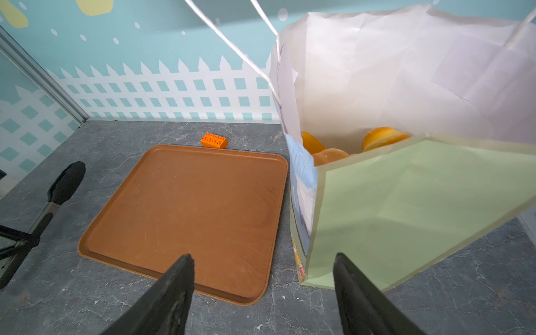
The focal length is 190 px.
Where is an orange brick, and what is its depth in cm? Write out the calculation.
Pixel: (213, 141)
Edge pixels: (202, 138), (227, 145)
Size in the image = √((227 − 202)² + (145 − 138)²) = 26 px
True size ≈ 6.9 cm
Depth = focal length × true size ÷ size in the image = 190 × 6.9 ÷ 26 = 50.4 cm
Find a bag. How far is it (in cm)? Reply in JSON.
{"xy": [423, 71], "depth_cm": 20.1}
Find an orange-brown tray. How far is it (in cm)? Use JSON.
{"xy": [196, 201], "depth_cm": 39.0}
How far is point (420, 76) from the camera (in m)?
0.205
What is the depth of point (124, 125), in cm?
61.4
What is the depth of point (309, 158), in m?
0.084
